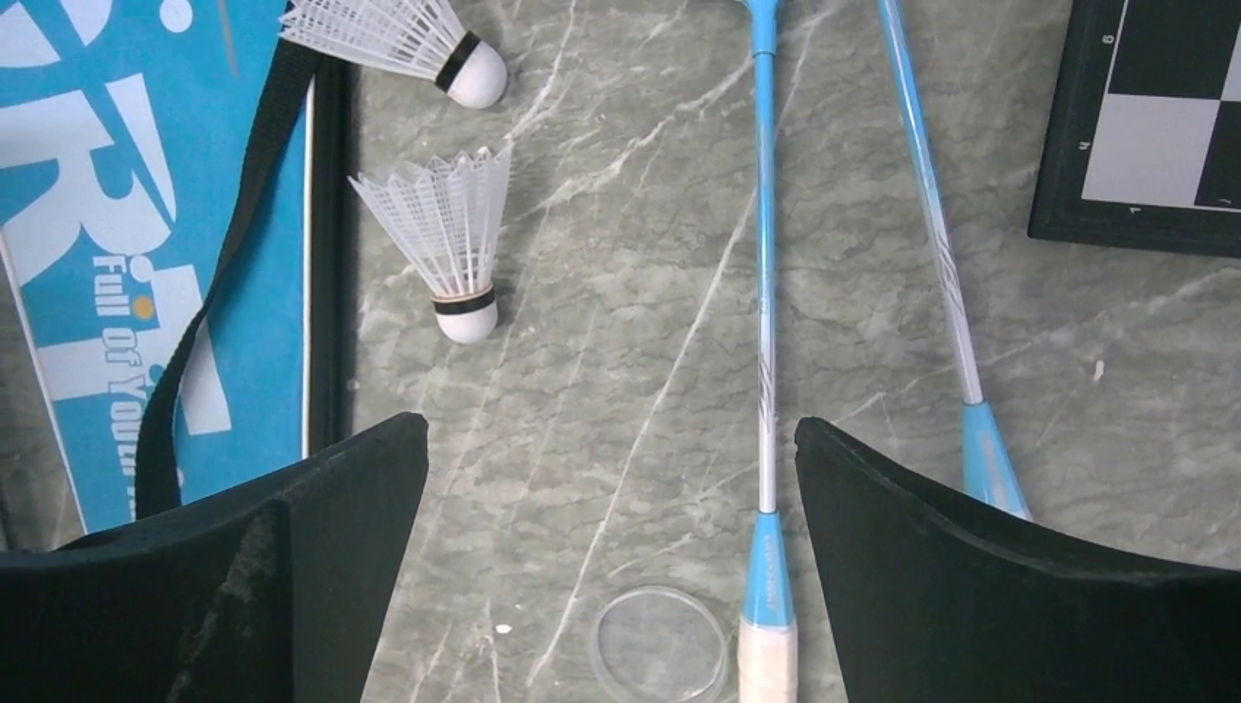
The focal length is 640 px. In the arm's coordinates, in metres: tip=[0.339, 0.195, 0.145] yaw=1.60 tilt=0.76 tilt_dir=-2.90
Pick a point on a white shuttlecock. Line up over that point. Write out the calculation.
White shuttlecock: at (403, 37)
Going straight down, the gripper lands at: (680, 351)
Offset right in the image ≈ -0.111 m
Offset up in the image ≈ 0.130 m
Image right, in the arm's axes = (cos(yaw), sin(yaw)) = (cos(1.60), sin(1.60)) = (-0.029, 1.000)
Image up, in the arm's axes = (-sin(yaw), cos(yaw)) = (-1.000, -0.029)
Move = offset right * image right + offset up * image up = -0.111 * (-0.029, 1.000) + 0.130 * (-1.000, -0.029) = (-0.127, -0.115) m
Goal = tip + move = (0.339, 0.195) + (-0.127, -0.115) = (0.212, 0.080) m
Length of the move = sqrt((-0.127)^2 + (-0.115)^2) = 0.171 m
Lined up before the move (within 0.02 m)? 0.171 >= 0.02, so no
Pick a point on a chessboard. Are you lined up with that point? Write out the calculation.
Chessboard: at (1139, 172)
Going straight down, the gripper lands at: (680, 351)
Offset right in the image ≈ 0.164 m
Offset up in the image ≈ 0.070 m
Image right, in the arm's axes = (cos(yaw), sin(yaw)) = (cos(1.60), sin(1.60)) = (-0.029, 1.000)
Image up, in the arm's axes = (-sin(yaw), cos(yaw)) = (-1.000, -0.029)
Move = offset right * image right + offset up * image up = 0.164 * (-0.029, 1.000) + 0.070 * (-1.000, -0.029) = (-0.075, 0.162) m
Goal = tip + move = (0.339, 0.195) + (-0.075, 0.162) = (0.264, 0.357) m
Length of the move = sqrt((-0.075)^2 + 0.162^2) = 0.179 m
Lined up (within 0.02 m)? 0.179 >= 0.02, so no
